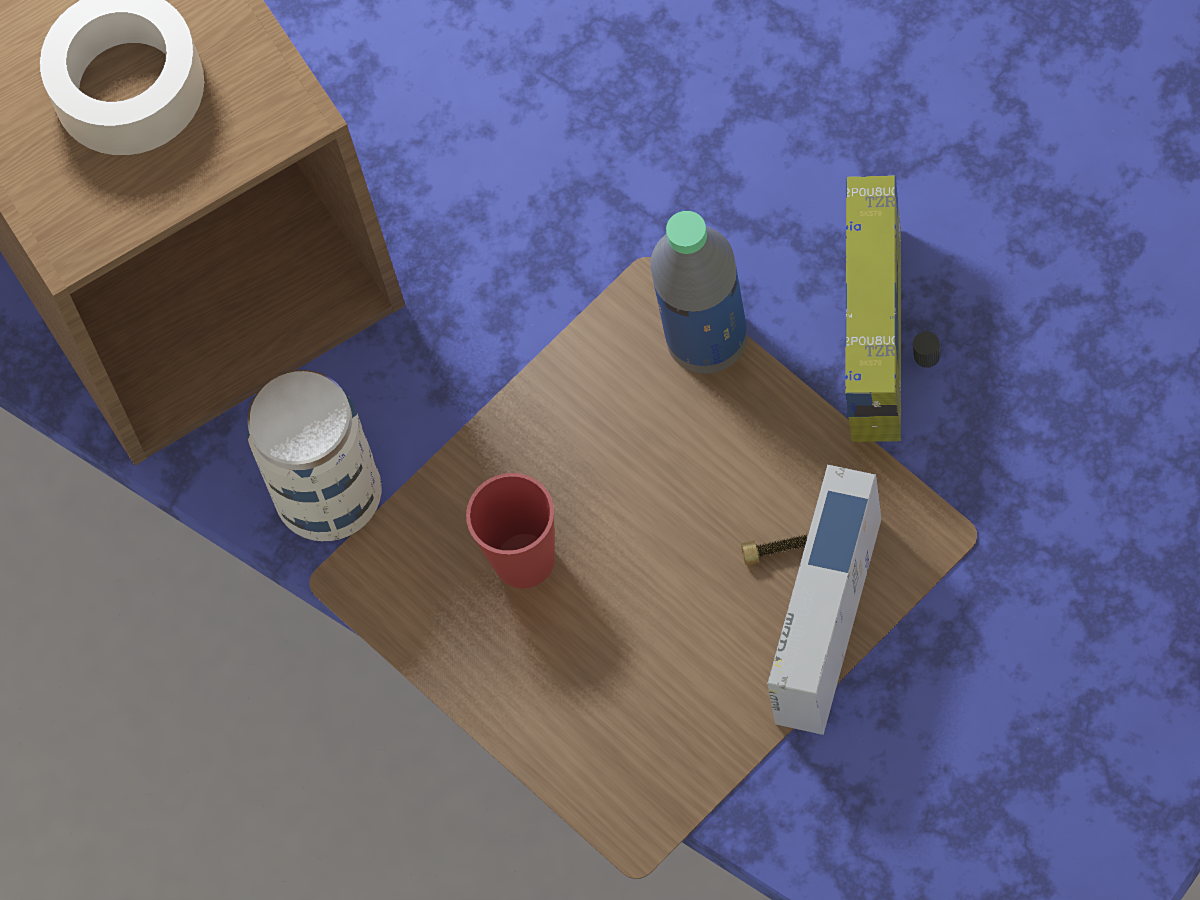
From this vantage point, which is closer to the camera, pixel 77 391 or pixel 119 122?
pixel 119 122

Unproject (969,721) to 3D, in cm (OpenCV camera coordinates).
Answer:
(28.2, 20.7, 364.6)

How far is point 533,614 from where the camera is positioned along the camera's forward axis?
3716 mm

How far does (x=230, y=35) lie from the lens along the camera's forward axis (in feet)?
11.790

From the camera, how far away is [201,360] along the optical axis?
150.58 inches

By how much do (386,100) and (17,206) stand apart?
1.502ft

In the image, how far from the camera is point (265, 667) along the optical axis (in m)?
4.728

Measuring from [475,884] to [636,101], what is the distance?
1.020m

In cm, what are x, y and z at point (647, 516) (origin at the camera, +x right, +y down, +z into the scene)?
(3.7, 5.2, 374.0)

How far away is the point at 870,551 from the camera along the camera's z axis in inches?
145.47

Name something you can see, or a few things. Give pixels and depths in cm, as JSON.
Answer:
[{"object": "bolt", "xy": [770, 548], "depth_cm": 370.3}]

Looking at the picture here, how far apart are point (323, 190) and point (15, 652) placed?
1.091m

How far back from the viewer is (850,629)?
3.676 m

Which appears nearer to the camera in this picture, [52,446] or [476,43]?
[476,43]

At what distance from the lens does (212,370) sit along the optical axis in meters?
3.820

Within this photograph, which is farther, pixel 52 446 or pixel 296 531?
pixel 52 446

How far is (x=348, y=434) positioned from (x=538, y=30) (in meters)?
0.463

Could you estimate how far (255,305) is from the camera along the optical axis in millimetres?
3840
